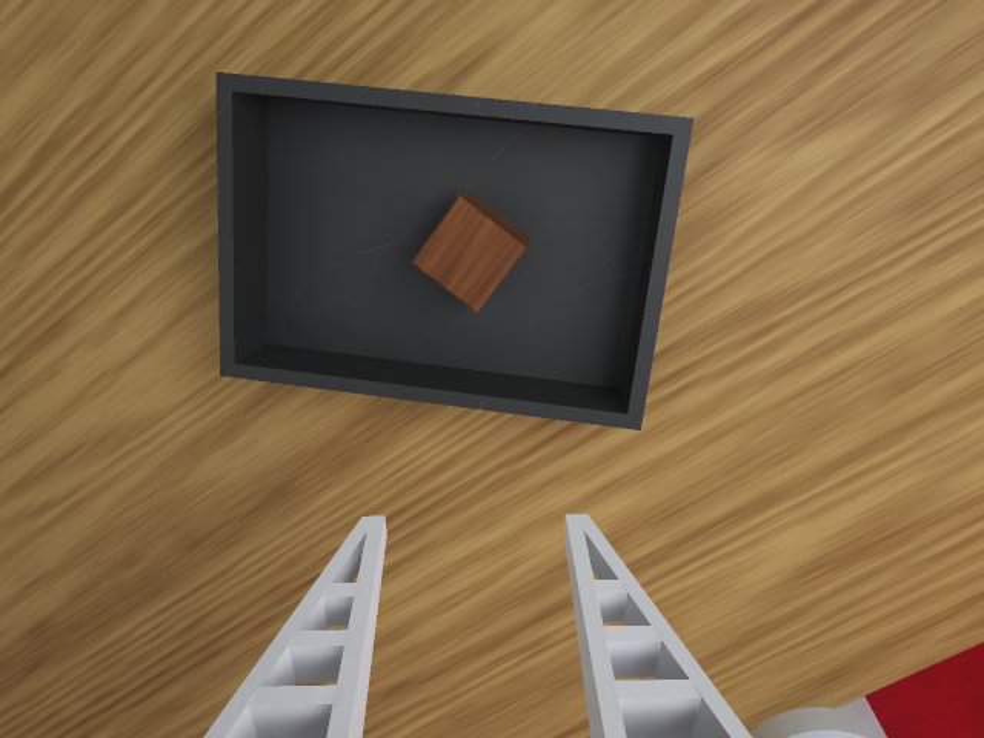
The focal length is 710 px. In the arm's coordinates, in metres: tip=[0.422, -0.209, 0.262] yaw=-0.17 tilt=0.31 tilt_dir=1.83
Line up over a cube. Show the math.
Cube: at (471, 251)
Spot straight below the gripper: (537, 292)
Gap right in the picture ≈ -0.028 m
Gap up in the picture ≈ 0.025 m
Picture right, in the arm's axes = (cos(yaw), sin(yaw)) = (cos(-0.17), sin(-0.17)) = (0.986, -0.169)
Picture up, in the arm's axes = (-sin(yaw), cos(yaw)) = (0.169, 0.986)
Move = gap right × picture right + gap up × picture up = -0.028 × (0.986, -0.169) + 0.025 × (0.169, 0.986) = (-0.023, 0.029) m
New position = tip + move = (0.422, -0.209) + (-0.023, 0.029) = (0.399, -0.180) m
Length of the move = √((-0.023)² + 0.029²) = 0.037 m
Lined up already (within 0.02 m)? 0.037 ≥ 0.02, so no
